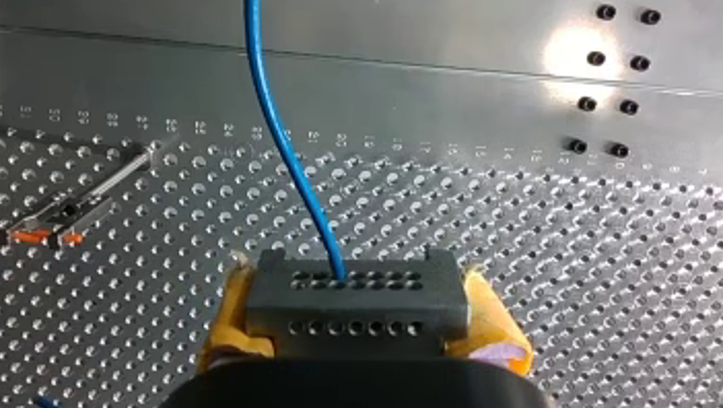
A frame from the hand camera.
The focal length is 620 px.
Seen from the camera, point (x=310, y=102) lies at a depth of 430 mm.
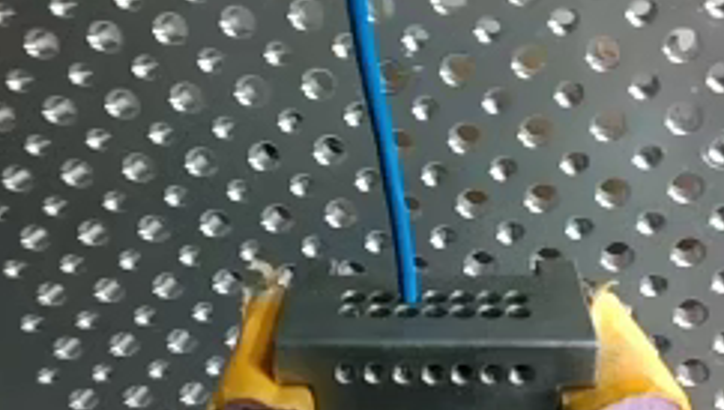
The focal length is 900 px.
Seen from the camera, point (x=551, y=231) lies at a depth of 260 mm.
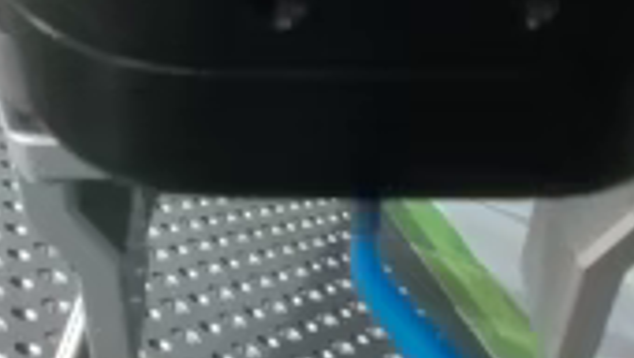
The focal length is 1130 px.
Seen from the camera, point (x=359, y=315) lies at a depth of 410 mm.
